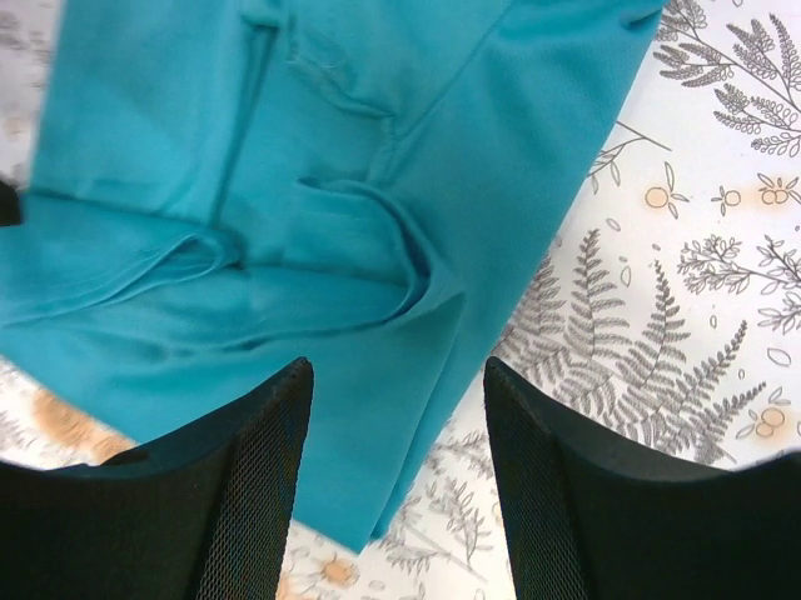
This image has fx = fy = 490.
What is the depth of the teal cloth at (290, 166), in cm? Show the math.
Physical size ≈ 24.4 cm
Edge pixels: (58, 50), (526, 284)
Size in pixels = √((526 - 58)² + (284 - 50)²) = 523 px
Distance = focal length · physical size / size in pixels = 490 · 24.4 / 523 = 22.9 cm
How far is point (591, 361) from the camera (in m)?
0.216
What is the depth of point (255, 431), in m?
0.093
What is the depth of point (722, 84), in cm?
18.3
